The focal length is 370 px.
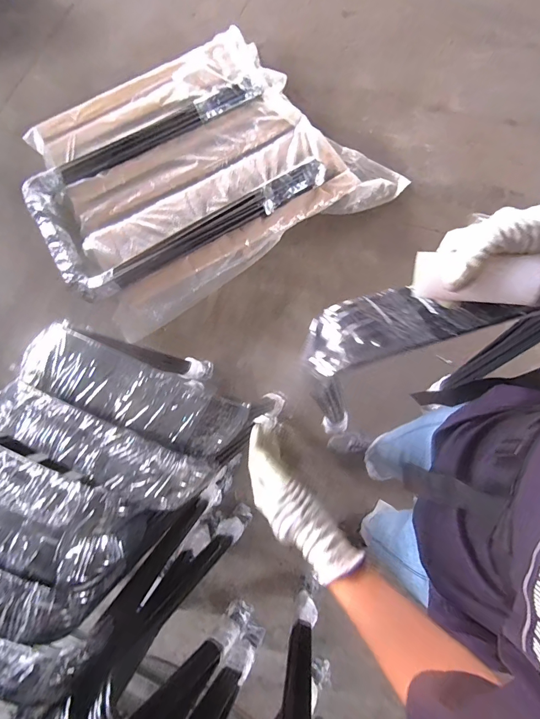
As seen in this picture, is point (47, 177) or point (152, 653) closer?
point (152, 653)

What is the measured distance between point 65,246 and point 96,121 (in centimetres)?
65.4

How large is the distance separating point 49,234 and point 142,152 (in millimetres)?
524

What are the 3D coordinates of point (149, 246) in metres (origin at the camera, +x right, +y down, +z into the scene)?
(-0.460, -0.429, 1.406)

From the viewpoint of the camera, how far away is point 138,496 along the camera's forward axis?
0.498 metres

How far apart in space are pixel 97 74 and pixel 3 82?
1.420ft

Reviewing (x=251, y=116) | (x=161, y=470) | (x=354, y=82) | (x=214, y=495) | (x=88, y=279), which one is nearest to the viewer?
(x=161, y=470)

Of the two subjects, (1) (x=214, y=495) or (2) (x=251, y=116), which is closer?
(1) (x=214, y=495)

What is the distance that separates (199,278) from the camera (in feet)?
4.739

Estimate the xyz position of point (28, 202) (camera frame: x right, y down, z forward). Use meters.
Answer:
(-0.915, -0.594, 1.399)

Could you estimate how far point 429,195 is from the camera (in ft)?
5.023

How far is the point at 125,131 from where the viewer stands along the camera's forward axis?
5.171 feet

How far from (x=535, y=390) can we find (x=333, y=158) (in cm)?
137.1

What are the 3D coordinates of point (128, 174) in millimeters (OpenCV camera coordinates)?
(-581, -757, 1512)

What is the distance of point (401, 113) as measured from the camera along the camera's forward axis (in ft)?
5.348

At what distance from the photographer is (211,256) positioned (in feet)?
4.681

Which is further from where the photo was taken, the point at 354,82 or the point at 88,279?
the point at 354,82

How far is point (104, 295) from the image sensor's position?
1.326 m

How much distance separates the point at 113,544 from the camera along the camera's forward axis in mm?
516

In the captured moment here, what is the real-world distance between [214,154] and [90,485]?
143.8cm

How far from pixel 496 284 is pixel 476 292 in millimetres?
16

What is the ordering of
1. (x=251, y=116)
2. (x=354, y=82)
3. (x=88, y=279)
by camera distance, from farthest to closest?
(x=354, y=82) > (x=251, y=116) > (x=88, y=279)

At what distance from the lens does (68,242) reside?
1.368 metres
